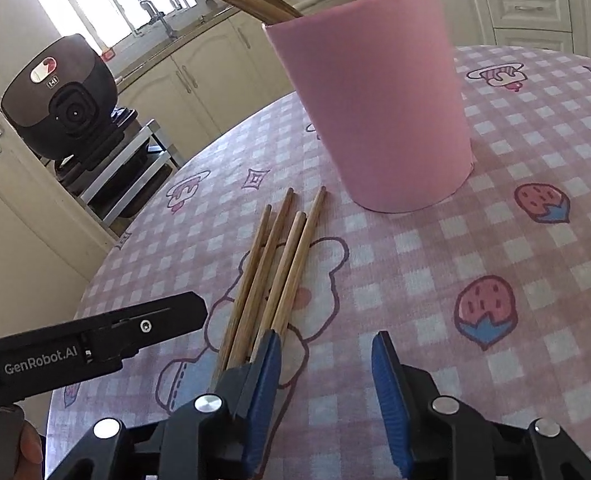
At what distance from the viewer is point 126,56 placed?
1.720 metres

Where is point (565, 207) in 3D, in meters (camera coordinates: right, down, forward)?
(0.127, -0.017, 0.126)

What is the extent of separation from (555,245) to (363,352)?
9.6 centimetres

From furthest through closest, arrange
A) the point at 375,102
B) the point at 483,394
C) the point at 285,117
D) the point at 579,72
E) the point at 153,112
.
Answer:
the point at 153,112, the point at 285,117, the point at 579,72, the point at 375,102, the point at 483,394

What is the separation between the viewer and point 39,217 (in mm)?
314

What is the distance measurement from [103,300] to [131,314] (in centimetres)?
16.1

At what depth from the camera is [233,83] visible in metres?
1.682

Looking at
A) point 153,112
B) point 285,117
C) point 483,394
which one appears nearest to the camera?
point 483,394

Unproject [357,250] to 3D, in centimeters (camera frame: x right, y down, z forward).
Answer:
(3.0, 0.5, 16.9)

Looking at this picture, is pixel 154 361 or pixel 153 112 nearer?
pixel 154 361

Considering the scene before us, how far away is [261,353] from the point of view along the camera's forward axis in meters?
0.103

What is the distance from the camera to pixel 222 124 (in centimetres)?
169.6

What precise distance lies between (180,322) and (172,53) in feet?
5.355

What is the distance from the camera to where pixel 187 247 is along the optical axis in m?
0.242

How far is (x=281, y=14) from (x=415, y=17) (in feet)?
0.172

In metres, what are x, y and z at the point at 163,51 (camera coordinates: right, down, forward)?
(-0.627, -0.876, 1.345)

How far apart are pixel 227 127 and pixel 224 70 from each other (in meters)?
0.309

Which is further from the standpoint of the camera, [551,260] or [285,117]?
[285,117]

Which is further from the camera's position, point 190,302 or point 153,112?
point 153,112

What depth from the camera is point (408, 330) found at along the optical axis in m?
0.129

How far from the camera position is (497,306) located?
11.7cm

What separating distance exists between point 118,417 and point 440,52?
250 millimetres

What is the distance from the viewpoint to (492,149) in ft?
0.564
